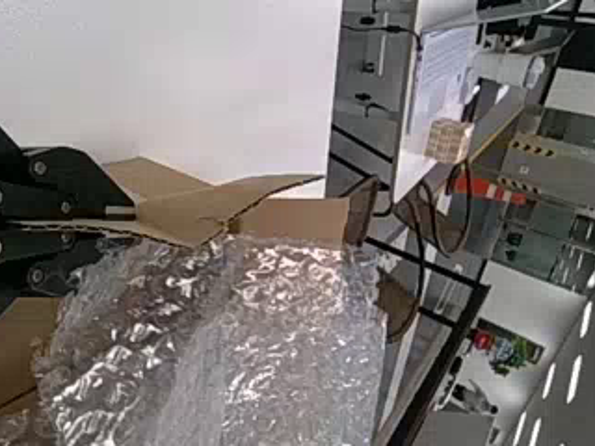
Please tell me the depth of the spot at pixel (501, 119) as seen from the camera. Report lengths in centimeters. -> The camera is 618.0 cm from the spot at pixel (501, 119).
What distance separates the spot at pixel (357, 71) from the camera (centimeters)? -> I'd say 207.3 cm.
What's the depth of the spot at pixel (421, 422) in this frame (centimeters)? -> It's 141.0 cm away.
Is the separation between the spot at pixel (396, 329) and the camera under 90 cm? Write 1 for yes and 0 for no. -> 0
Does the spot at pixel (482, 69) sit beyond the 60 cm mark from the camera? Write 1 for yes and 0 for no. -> 1
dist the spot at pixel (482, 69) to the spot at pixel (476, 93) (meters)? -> Around 0.113 m, point to point.
